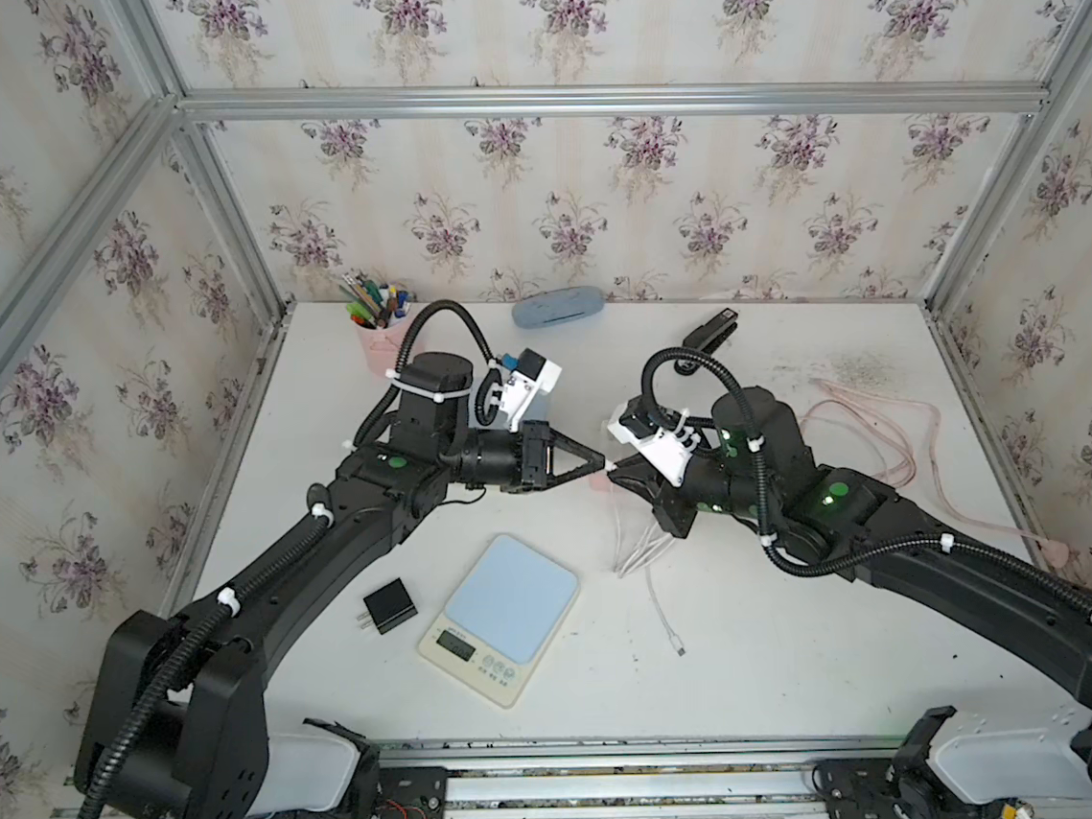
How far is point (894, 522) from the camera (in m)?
0.55
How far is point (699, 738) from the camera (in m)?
0.80
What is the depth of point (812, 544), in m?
0.56
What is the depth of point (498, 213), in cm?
112.7
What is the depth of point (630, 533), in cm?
93.1
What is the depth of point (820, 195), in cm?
111.5
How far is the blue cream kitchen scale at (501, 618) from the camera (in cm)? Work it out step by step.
Real span ≈ 13.6 cm
Edges: (453, 591), (549, 645)
Span in pixels = √((549 − 453)² + (645 − 591)²) = 110 px
Focal length ≈ 700 px
Distance from the camera = focal length × real span ÷ span in pixels = 700 × 13.6 ÷ 110 = 86.5 cm
